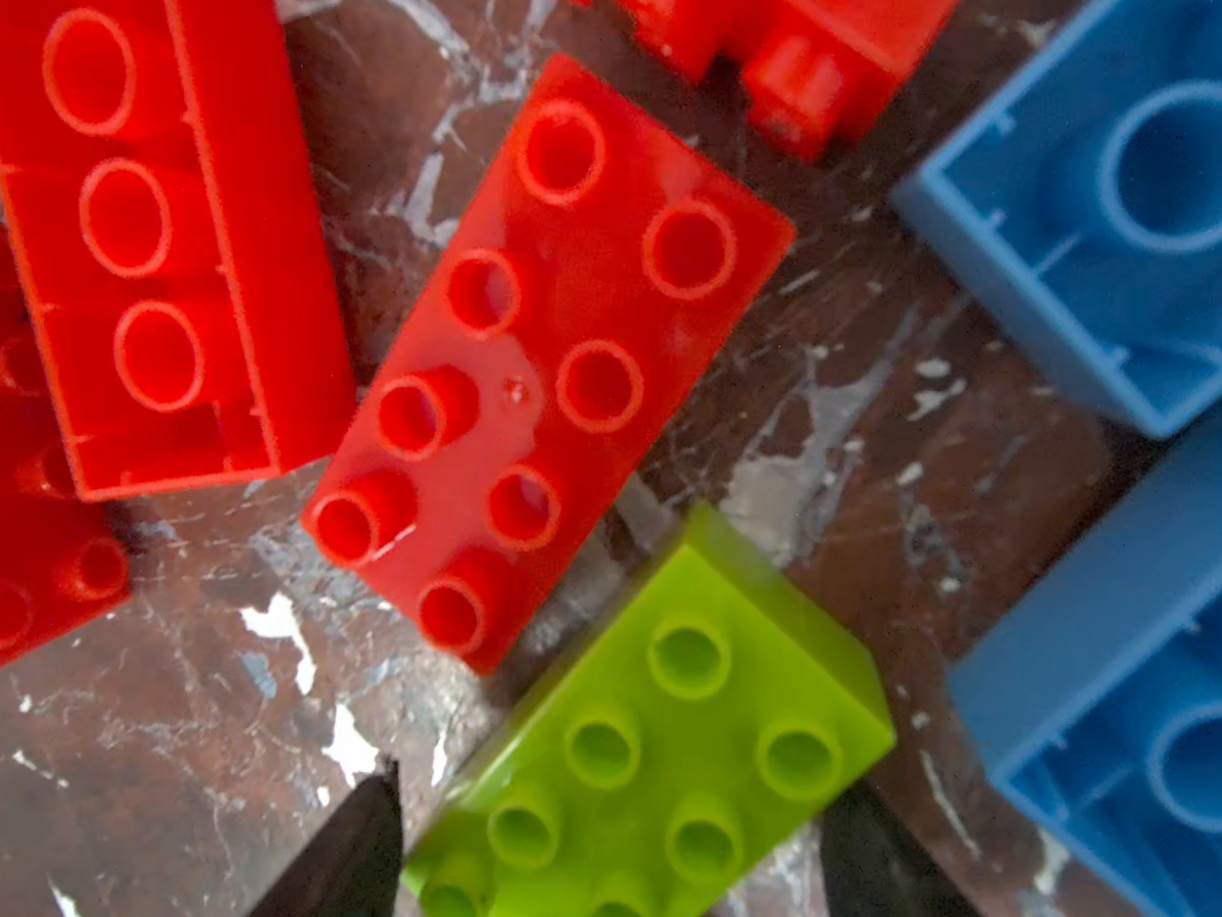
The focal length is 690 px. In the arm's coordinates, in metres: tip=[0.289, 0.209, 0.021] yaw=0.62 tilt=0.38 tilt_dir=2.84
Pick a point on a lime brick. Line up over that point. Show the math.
Lime brick: at (655, 756)
Where the gripper would land: (607, 808)
Offset right in the image ≈ 0.007 m
Offset up in the image ≈ 0.013 m
Image right, in the arm's axes = (cos(yaw), sin(yaw)) = (cos(0.62), sin(0.62)) = (0.814, 0.581)
Image up, in the arm's axes = (-sin(yaw), cos(yaw)) = (-0.581, 0.814)
Move = offset right × image right + offset up × image up = 0.007 × (0.814, 0.581) + 0.013 × (-0.581, 0.814) = (-0.002, 0.015) m
Goal = tip + move = (0.289, 0.209) + (-0.002, 0.015) = (0.287, 0.224) m
Distance to move = √((-0.002)² + 0.015²) = 0.015 m
Already lined up (within 0.02 m)? 0.015 < 0.02, so yes
